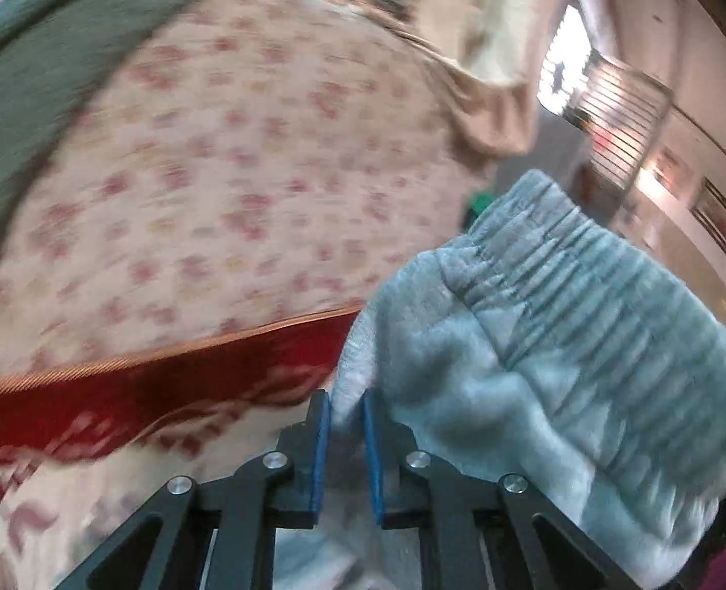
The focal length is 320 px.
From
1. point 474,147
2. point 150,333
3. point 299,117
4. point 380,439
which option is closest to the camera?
point 380,439

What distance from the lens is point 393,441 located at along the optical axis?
0.084 meters

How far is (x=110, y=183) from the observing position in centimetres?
24.7

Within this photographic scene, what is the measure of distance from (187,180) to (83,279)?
16.8 centimetres

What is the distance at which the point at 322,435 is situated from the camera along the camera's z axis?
87mm

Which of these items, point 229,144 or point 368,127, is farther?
point 368,127

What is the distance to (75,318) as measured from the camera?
0.237m

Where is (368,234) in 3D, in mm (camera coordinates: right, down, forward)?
(10, -106, 542)

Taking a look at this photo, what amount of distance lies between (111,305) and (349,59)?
48.6 cm

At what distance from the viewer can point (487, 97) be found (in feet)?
1.798

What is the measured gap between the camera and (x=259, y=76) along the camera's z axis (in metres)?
0.325

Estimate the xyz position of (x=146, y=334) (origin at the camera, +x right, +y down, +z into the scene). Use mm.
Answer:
(-253, 43, 303)

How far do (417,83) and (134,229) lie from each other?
0.551 metres

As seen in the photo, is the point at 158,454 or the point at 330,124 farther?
the point at 330,124

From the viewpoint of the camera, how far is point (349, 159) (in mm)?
497

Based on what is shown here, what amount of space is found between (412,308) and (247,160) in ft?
1.102

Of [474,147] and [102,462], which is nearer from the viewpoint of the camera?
[102,462]

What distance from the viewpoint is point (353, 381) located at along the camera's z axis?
0.122 m

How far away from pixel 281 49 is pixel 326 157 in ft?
0.626

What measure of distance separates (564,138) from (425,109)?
793mm

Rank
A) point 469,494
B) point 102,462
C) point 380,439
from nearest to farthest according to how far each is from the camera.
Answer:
point 469,494, point 380,439, point 102,462

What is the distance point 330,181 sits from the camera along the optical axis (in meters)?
0.480

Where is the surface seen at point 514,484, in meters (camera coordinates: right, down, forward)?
(0.039, 0.046, 0.061)
